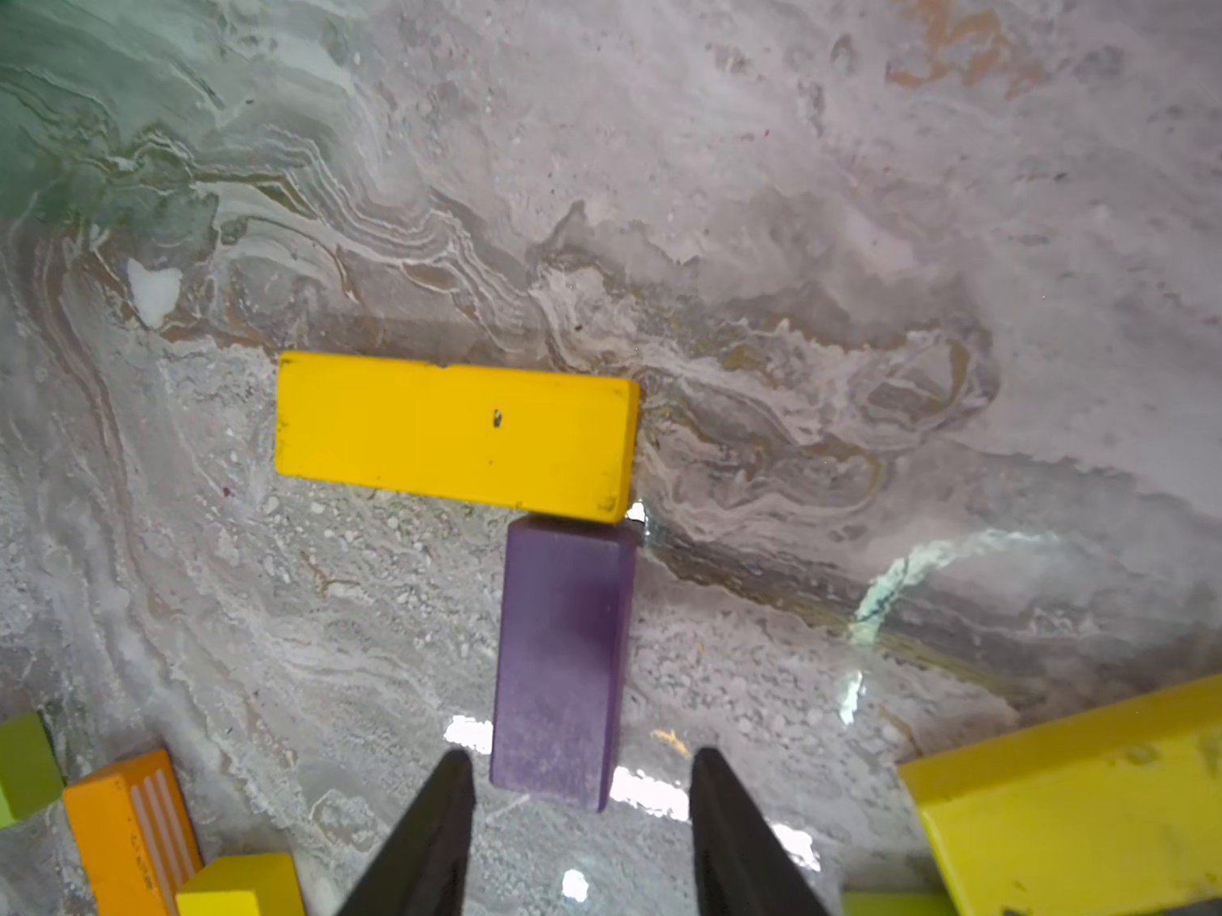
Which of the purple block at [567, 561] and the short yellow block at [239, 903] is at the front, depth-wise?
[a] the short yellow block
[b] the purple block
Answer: [b] the purple block
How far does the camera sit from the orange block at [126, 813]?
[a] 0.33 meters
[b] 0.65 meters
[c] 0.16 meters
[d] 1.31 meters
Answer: [c] 0.16 meters
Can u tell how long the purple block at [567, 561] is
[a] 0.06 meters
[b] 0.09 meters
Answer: [a] 0.06 meters
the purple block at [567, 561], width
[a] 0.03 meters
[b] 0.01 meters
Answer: [a] 0.03 meters
